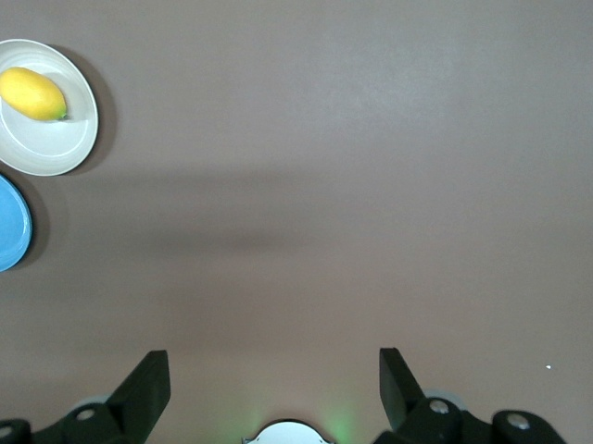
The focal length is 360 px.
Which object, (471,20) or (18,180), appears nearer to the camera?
(471,20)

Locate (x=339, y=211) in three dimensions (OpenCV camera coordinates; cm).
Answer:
(6.6, -2.0, 58.4)

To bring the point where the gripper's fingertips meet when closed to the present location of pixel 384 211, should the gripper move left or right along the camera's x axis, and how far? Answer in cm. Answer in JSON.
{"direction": "right", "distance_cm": 15.0}

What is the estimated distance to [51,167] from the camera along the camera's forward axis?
1.853ft

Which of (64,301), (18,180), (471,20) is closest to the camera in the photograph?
(471,20)

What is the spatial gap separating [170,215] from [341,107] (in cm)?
32.7

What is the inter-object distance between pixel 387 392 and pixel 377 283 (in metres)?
0.49

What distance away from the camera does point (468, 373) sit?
648 mm

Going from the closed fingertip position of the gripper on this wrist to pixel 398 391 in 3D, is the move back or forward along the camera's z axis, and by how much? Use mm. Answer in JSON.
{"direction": "back", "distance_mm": 44}

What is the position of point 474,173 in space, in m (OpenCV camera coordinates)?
(0.276, -0.079, 0.560)

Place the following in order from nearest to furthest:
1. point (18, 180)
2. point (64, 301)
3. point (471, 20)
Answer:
point (471, 20) < point (18, 180) < point (64, 301)

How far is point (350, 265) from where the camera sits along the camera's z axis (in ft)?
1.99

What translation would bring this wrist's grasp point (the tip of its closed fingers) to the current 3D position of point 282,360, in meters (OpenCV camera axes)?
(-0.020, 0.192, 0.492)

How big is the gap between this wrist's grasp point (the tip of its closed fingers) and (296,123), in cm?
44.4

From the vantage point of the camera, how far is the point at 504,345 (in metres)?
0.63

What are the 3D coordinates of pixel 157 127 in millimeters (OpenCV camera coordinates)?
(-222, -152, 563)

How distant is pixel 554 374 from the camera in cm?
64.2

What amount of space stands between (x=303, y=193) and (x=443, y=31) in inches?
12.26

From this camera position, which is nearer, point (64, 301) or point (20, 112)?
point (20, 112)

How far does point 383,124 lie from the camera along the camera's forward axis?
0.55 m

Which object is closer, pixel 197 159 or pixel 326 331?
pixel 197 159

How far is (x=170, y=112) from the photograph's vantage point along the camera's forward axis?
0.56 metres

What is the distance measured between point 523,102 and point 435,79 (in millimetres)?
138

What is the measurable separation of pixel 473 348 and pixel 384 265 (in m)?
0.23

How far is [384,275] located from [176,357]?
0.41 meters

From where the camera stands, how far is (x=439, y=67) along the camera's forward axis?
0.52 meters

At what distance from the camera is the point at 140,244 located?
614mm
